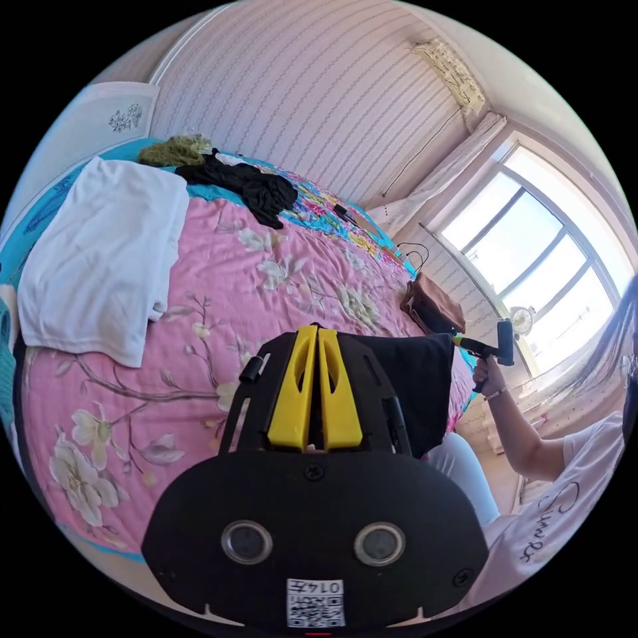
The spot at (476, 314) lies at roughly one hundred forty-three centimetres from the camera.
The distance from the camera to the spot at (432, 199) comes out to one hundred seventy centimetres.
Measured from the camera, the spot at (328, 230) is eighty-seven centimetres away.
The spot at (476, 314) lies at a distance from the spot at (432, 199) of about one hundred forty-four centimetres.
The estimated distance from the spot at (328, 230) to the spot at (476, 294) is one hundred fifty-nine centimetres.
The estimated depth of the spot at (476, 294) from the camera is one hundred forty-three centimetres.
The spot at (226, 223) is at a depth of forty-five centimetres.
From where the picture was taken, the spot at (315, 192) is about one hundred twenty-six centimetres away.
